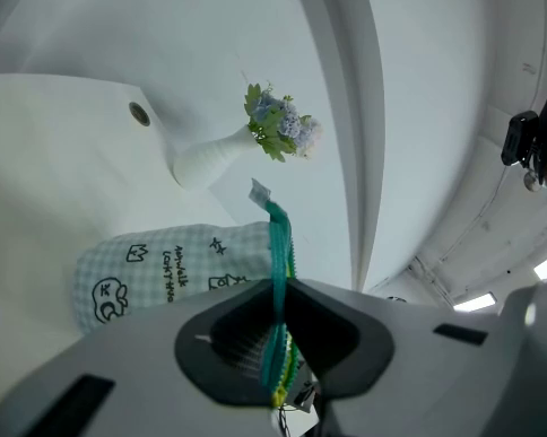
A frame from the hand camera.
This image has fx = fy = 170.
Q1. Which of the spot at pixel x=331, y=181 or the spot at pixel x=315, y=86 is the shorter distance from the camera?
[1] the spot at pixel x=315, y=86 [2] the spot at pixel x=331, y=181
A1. 1

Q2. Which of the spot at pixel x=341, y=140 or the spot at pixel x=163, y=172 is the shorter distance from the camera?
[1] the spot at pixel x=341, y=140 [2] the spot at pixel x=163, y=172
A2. 2

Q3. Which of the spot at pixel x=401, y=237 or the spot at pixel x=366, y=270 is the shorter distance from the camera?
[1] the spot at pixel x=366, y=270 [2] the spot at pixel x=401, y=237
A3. 2

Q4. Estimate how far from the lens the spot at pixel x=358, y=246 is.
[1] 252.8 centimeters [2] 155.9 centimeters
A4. 2

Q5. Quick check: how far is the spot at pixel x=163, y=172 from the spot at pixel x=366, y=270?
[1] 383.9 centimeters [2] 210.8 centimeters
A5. 2

